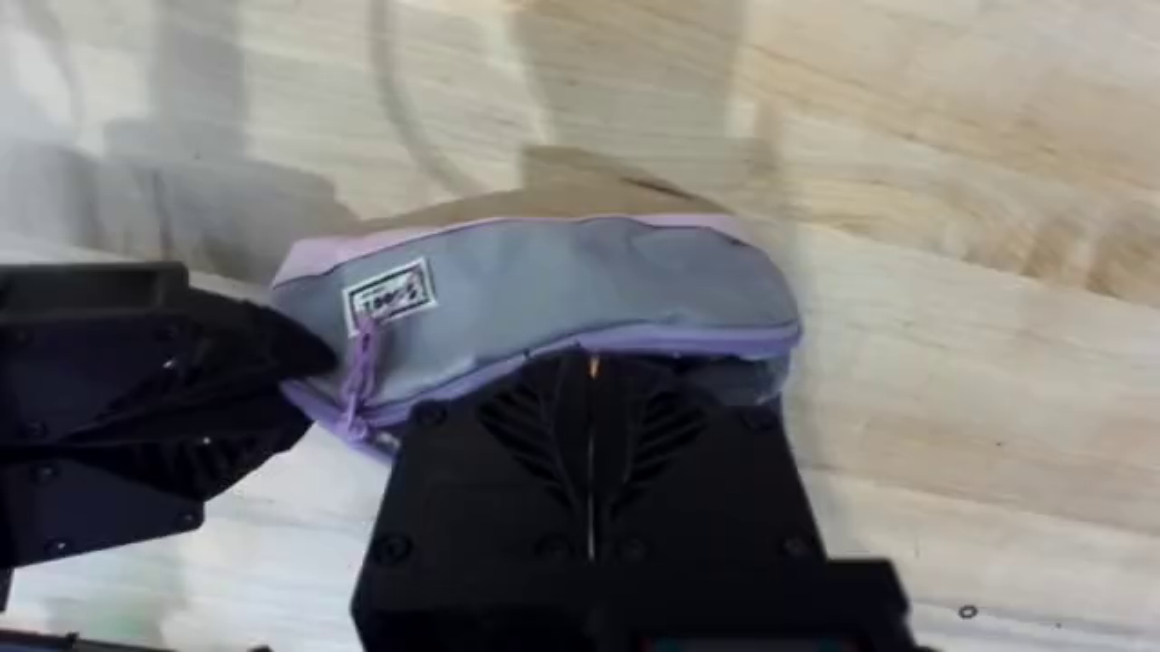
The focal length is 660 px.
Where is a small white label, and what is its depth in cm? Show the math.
Location: (392, 296)
Endpoints: (346, 311), (429, 282)
Apparent span = sqrt((429 - 346)^2 + (311 - 282)^2) = 88 px
Actual span ≈ 3.6 cm
Depth = focal length * actual span / apparent span = 660 * 3.6 / 88 = 27.0 cm
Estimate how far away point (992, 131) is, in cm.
28.3
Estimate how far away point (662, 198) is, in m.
0.295
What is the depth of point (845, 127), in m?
0.282
